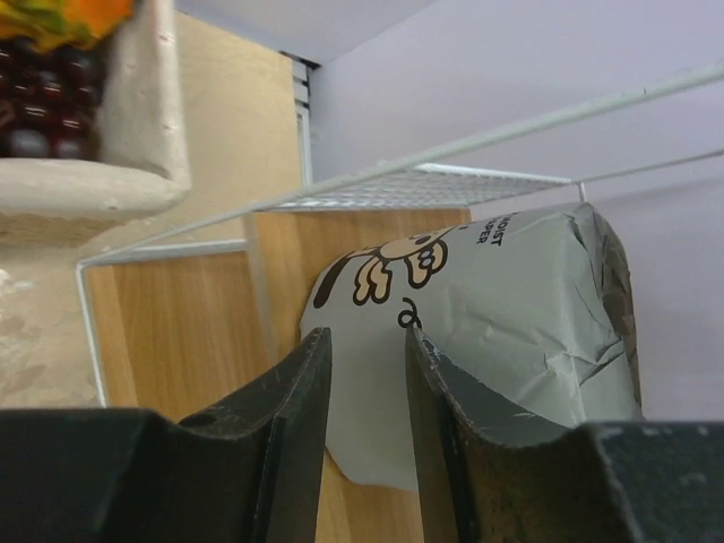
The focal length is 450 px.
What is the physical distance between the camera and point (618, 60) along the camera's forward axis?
0.373 metres

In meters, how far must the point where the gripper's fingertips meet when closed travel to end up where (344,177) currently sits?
0.055

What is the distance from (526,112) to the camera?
1.388 ft

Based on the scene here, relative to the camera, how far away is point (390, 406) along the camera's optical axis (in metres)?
0.154

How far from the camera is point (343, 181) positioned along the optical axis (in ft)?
0.515

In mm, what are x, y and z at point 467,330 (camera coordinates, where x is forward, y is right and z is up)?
(133, 29, -16)

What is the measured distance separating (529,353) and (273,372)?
6.8cm

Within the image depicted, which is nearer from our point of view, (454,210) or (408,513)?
(408,513)

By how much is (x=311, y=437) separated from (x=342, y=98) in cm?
53.2

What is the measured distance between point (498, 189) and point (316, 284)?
122 millimetres

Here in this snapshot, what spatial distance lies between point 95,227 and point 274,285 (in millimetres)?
180

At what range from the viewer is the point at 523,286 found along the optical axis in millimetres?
126

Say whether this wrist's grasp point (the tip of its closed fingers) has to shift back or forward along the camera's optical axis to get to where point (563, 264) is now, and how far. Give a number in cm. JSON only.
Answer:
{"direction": "back", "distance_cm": 2.7}

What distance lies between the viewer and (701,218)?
33.1 centimetres

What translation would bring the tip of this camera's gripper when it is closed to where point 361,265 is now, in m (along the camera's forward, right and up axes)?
(0.029, -0.002, 0.023)

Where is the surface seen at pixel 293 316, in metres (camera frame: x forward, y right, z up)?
(0.192, -0.033, -0.016)

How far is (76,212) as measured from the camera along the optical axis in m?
0.204

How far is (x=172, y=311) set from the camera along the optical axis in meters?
0.389

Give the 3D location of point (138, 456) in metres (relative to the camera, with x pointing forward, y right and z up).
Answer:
(0.034, -0.018, -0.014)

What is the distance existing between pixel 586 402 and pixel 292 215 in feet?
0.452

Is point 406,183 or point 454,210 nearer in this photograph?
point 406,183

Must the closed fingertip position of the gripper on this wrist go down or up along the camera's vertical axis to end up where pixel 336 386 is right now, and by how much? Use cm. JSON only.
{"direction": "down", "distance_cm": 2.3}

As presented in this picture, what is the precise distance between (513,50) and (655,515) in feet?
1.572

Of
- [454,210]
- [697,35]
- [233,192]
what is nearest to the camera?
[454,210]

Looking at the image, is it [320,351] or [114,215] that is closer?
[320,351]

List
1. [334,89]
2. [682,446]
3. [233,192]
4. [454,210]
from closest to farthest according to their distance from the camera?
[682,446] → [454,210] → [233,192] → [334,89]

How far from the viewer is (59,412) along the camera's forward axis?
0.113ft
